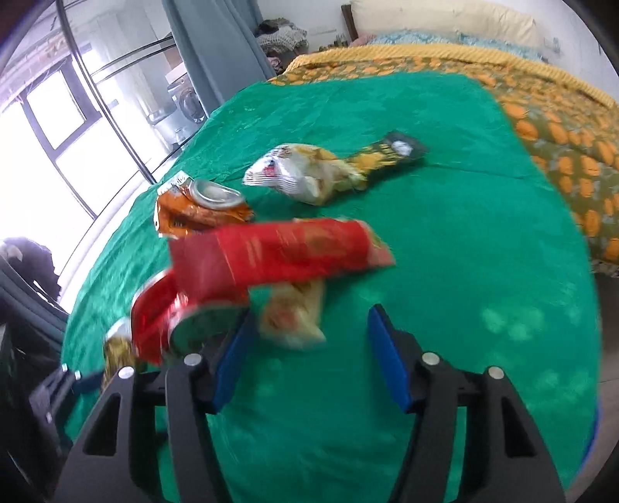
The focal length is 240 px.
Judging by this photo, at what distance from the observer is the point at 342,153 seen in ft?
0.84

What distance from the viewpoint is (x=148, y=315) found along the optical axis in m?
0.12

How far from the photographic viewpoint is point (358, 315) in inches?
5.39

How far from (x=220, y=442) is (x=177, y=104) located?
2923mm

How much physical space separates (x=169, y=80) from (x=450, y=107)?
290.3 centimetres

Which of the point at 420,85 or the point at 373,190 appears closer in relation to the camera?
the point at 373,190

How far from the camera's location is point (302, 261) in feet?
0.39

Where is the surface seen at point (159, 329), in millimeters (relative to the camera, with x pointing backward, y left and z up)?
(-114, 87, -42)

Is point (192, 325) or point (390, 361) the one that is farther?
point (192, 325)

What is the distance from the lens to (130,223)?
34.1 centimetres

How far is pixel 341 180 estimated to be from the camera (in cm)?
18.9

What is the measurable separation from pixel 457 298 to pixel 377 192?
0.12 meters

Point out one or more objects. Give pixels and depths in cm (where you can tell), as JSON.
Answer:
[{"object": "dark green wrapper", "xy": [391, 153], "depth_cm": 20.7}, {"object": "white snack bag", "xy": [306, 174], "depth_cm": 17.5}, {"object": "red wrapper", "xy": [271, 255], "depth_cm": 10.9}, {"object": "grey curtain", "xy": [217, 43]}, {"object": "pale snack packet", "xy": [298, 313], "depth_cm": 12.9}]

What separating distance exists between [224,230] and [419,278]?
11.7 cm

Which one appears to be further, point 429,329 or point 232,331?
point 429,329

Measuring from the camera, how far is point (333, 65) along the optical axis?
71.6cm

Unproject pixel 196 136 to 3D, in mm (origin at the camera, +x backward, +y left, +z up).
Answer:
(-489, 280, 297)

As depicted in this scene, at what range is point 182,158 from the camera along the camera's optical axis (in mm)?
466
